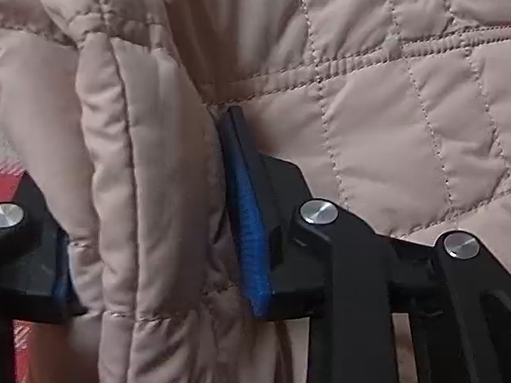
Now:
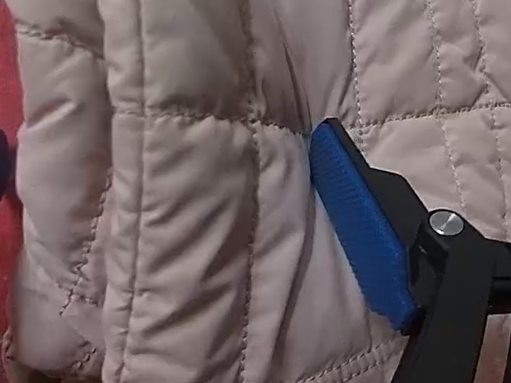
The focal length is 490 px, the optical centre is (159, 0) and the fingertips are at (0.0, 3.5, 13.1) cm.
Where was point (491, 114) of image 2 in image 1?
out of view
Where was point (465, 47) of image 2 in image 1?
[474, 138]
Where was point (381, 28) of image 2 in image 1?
[366, 146]
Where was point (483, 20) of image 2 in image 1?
[492, 98]
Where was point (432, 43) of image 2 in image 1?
[430, 145]
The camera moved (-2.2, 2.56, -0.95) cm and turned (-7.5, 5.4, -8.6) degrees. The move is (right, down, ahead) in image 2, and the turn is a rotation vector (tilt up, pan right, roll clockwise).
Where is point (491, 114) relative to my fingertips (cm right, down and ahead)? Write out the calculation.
In image 1: out of view, so can't triangulate
Depth ≈ 14.7 cm
Right of the camera ≈ 12.3 cm
Down from the camera ≈ 4.2 cm
From the fingertips = (right, down, depth) - fingertips = (12.3, 4.2, 14.7) - (0.0, 3.5, 13.1) = (12.3, 0.7, 1.6) cm
Between the fingers? no
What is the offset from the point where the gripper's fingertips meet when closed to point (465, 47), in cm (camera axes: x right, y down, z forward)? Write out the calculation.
In image 1: (474, 138)
Lens distortion: too large to triangulate
Depth ≈ 15.3 cm
Right of the camera ≈ 11.2 cm
Down from the camera ≈ 1.7 cm
From the fingertips = (right, down, depth) - fingertips = (11.2, 1.7, 15.3) - (0.0, 3.5, 13.1) = (11.2, -1.8, 2.2) cm
Between the fingers? no
